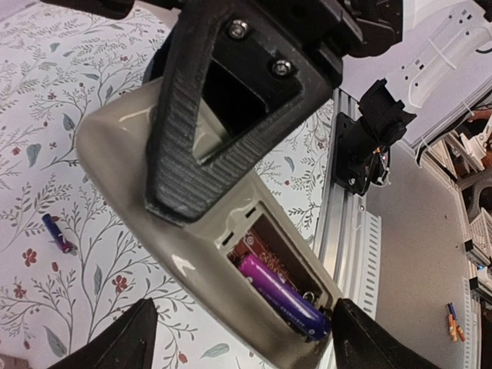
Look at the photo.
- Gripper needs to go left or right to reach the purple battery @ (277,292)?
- Right!
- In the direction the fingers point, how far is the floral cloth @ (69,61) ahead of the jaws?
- Approx. 305 millimeters.
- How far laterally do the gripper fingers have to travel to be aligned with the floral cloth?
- 274 millimeters left or so.
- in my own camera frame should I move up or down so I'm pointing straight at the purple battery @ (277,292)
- That's a move up.
